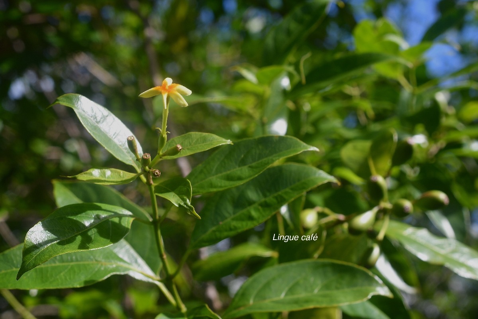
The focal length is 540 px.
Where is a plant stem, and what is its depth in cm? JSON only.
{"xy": [163, 251], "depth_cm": 23.1}
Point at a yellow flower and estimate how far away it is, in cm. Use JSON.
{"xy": [169, 91], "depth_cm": 21.2}
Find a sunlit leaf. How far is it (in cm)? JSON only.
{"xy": [74, 232], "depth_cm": 19.6}
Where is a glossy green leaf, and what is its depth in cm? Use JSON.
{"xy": [253, 202], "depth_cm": 24.1}
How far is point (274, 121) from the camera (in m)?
0.296
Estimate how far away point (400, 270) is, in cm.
29.9
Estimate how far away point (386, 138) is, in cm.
27.3
